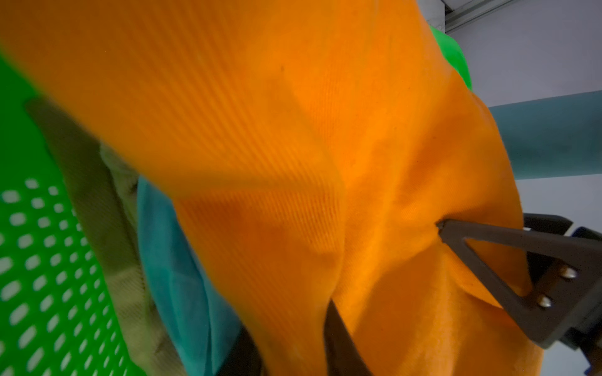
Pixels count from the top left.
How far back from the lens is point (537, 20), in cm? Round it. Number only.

40

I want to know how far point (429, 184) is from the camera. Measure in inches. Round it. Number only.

5

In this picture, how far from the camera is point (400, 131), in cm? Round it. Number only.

11

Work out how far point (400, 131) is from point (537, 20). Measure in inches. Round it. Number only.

22

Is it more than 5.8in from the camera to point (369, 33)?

No.

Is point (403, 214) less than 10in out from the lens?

Yes.

